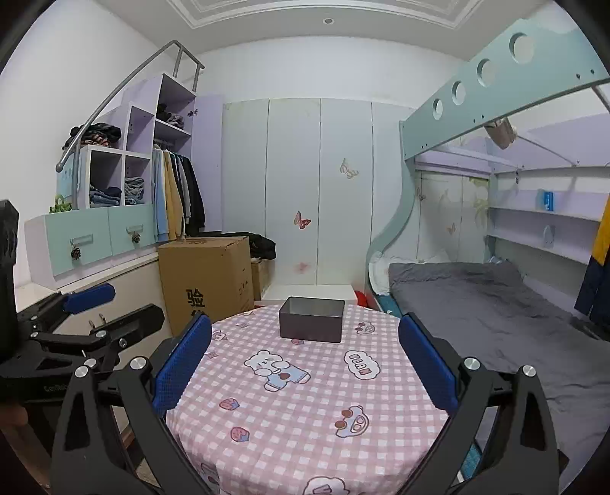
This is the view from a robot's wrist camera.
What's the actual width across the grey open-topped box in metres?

0.142 meters.

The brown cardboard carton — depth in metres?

1.072 meters.

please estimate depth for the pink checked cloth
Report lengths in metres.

0.294 meters.

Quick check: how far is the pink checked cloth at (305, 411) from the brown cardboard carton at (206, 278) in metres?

0.917 meters.

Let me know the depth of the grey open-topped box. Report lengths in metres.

0.493 meters.

